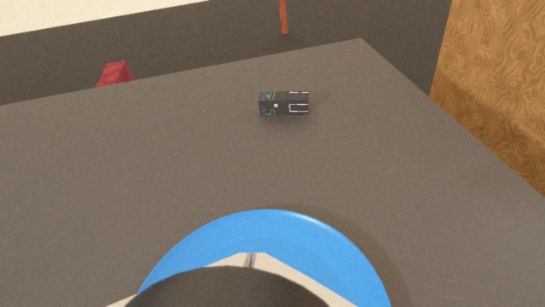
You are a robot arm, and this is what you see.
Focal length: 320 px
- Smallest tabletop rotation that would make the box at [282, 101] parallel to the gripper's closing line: 7°
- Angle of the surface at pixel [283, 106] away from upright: 0°
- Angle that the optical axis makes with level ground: 40°
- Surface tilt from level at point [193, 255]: 23°
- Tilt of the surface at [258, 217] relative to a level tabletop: 30°
